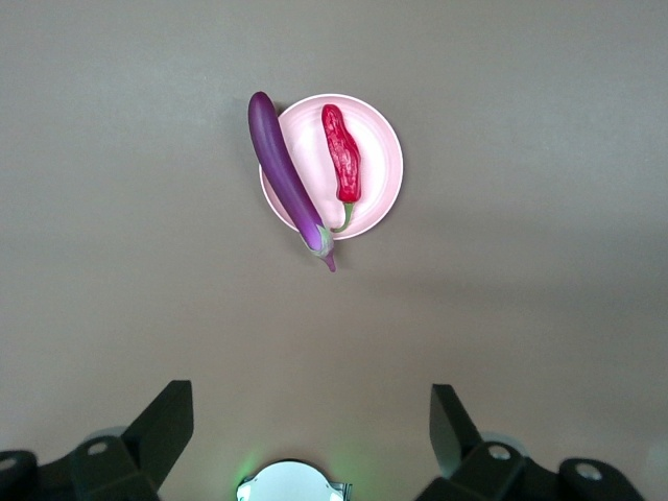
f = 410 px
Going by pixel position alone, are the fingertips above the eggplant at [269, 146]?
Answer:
no
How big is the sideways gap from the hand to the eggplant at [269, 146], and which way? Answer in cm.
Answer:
left: 7.6 centimeters
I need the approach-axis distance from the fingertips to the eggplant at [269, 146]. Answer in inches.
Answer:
14.3 inches
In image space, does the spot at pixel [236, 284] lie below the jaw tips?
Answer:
no
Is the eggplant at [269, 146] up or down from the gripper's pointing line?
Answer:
up
